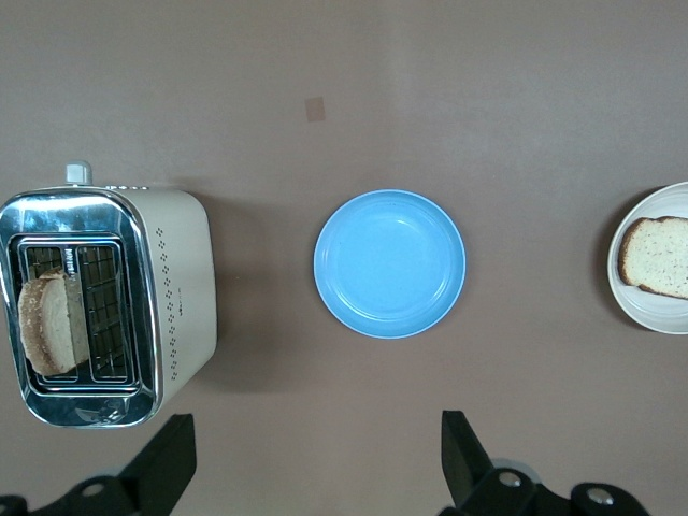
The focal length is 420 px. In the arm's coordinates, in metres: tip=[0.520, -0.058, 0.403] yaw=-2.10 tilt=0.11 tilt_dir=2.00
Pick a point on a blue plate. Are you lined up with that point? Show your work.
Blue plate: pixel (390, 253)
Spot straight below the gripper: (359, 255)
Offset right in the picture ~ 0.042 m
Offset up in the picture ~ 0.001 m
Picture right, in the arm's axes = (cos(yaw), sin(yaw)) = (cos(-2.10), sin(-2.10)) = (-0.505, -0.863)
Picture up, in the arm's axes = (-sin(yaw), cos(yaw)) = (0.863, -0.505)
Move = offset right * picture right + offset up * picture up = 0.042 * (-0.505, -0.863) + 0.001 * (0.863, -0.505) = (-0.020, -0.037) m
Goal = tip + move = (0.520, -0.058) + (-0.020, -0.037) = (0.500, -0.095) m
Length of the move = sqrt((-0.020)**2 + (-0.037)**2) = 0.042 m
Lined up (within 0.02 m)? 0.042 >= 0.02, so no
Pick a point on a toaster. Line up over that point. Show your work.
Toaster: pixel (132, 244)
Spot straight below the gripper: (359, 255)
Offset right in the picture ~ -0.210 m
Offset up in the picture ~ 0.040 m
Picture right, in the arm's axes = (cos(yaw), sin(yaw)) = (cos(-2.10), sin(-2.10)) = (-0.505, -0.863)
Picture up, in the arm's axes = (-sin(yaw), cos(yaw)) = (0.863, -0.505)
Move = offset right * picture right + offset up * picture up = -0.210 * (-0.505, -0.863) + 0.040 * (0.863, -0.505) = (0.141, 0.161) m
Goal = tip + move = (0.520, -0.058) + (0.141, 0.161) = (0.661, 0.103) m
Length of the move = sqrt(0.141**2 + 0.161**2) = 0.214 m
Lined up before moving (within 0.02 m)? 0.214 >= 0.02, so no
